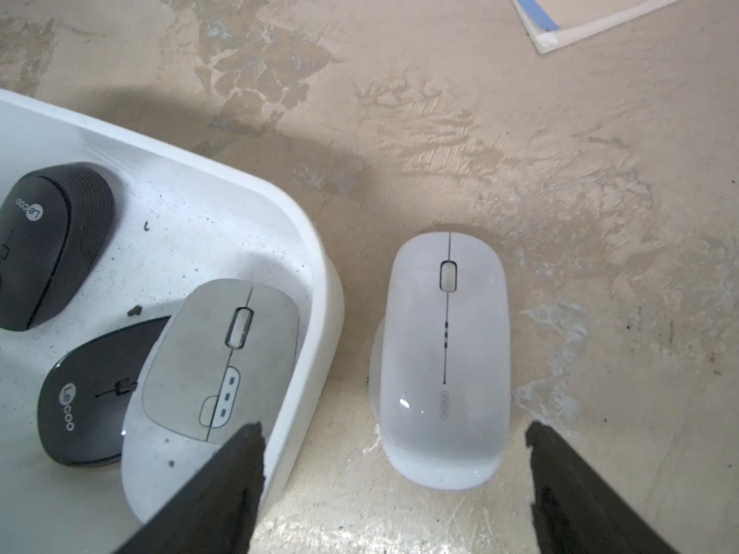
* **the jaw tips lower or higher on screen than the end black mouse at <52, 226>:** Lower.
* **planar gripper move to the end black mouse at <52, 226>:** 19.5 cm to the left, then 1.0 cm up.
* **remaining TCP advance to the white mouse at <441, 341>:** 5.9 cm.
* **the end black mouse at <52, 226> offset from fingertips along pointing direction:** 11.7 cm.
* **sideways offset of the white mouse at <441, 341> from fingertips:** 1.9 cm to the right.
